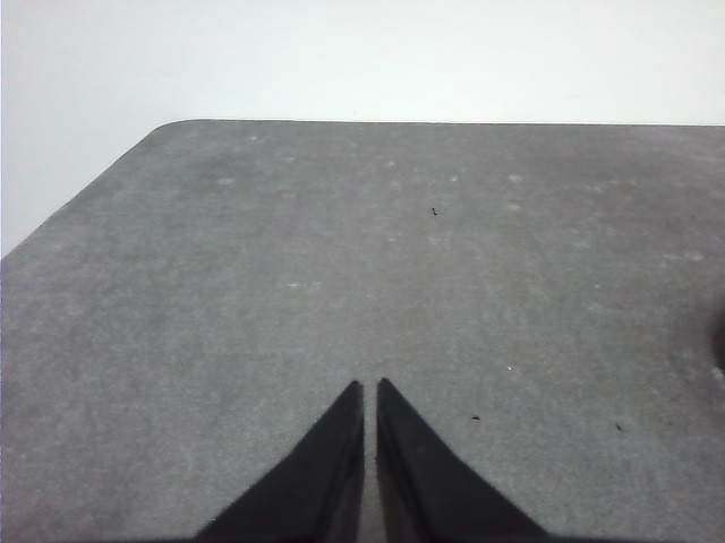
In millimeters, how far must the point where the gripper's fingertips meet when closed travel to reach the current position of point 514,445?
161

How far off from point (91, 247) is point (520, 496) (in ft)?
1.177

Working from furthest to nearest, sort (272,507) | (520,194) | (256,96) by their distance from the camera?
(256,96)
(520,194)
(272,507)

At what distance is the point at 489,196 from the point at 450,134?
191 mm

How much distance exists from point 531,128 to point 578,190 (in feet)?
0.657

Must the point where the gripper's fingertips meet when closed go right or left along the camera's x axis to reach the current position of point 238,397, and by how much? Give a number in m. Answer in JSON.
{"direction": "left", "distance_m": 0.073}

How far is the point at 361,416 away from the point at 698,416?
24.5cm

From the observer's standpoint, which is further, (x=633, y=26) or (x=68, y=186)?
(x=68, y=186)

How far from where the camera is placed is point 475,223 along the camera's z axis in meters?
0.455

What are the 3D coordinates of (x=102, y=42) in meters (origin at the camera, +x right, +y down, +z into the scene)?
(-0.329, -0.283, 0.634)

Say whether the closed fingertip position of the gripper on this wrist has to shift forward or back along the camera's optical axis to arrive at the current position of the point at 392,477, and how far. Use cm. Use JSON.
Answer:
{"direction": "back", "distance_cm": 3.0}

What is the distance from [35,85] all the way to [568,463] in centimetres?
74.2

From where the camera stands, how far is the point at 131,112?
0.679 metres

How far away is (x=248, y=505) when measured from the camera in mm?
74

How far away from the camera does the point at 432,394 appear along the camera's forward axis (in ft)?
0.930

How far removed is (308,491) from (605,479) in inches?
8.34

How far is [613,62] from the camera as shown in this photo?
65.7cm

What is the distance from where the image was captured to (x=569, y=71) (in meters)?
0.662

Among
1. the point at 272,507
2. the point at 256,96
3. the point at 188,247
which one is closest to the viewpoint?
the point at 272,507

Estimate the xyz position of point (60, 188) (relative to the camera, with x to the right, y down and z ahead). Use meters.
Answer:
(-0.438, -0.119, 0.731)

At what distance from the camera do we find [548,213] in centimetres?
47.2

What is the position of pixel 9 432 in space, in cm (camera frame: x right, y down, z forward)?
(-18.1, 8.1, 25.8)

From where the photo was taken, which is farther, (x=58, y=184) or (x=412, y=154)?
(x=58, y=184)

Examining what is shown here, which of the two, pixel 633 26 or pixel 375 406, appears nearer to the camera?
pixel 375 406

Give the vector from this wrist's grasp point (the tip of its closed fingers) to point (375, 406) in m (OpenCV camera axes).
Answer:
(0.001, 0.043, 0.152)

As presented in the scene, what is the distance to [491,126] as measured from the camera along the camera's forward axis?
27.19 inches

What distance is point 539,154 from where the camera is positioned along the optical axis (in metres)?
0.603
